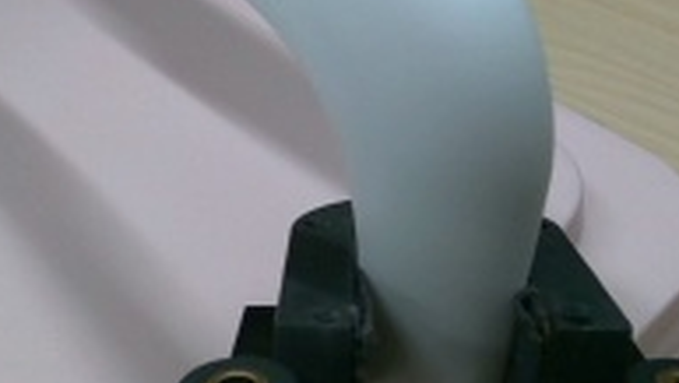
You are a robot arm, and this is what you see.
distance camera point 381,135
No need to be exact. Answer: Roughly 76 mm
distance camera point 592,282
No need to be exact. Answer: Roughly 82 mm
distance camera point 286,159
No need to be exact. Answer: Roughly 164 mm
